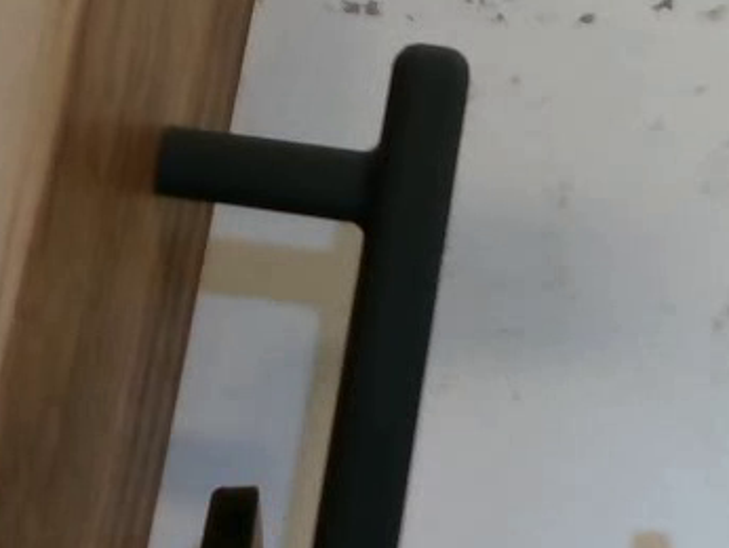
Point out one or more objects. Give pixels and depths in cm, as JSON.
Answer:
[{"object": "handle", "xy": [388, 384], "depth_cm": 22.1}]

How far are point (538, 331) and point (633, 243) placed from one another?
0.03 meters

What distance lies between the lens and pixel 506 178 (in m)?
0.31

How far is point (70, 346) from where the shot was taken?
0.21 m

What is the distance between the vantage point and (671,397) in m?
0.29

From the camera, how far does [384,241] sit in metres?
0.23

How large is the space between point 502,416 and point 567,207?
2.06 inches

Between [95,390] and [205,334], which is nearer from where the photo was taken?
[95,390]

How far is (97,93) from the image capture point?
20.7cm

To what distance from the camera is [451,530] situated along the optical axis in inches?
11.26

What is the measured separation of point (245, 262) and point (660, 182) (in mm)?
100

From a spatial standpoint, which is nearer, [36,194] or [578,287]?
[36,194]

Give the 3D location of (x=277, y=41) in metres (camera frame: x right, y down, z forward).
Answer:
(-0.022, -0.059, 0.323)

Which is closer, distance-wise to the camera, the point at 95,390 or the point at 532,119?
the point at 95,390

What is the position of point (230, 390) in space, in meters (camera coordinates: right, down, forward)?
(-0.032, 0.028, 0.300)

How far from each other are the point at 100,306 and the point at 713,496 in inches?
5.64

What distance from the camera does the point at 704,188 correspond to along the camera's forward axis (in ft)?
0.99

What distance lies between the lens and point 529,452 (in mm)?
289
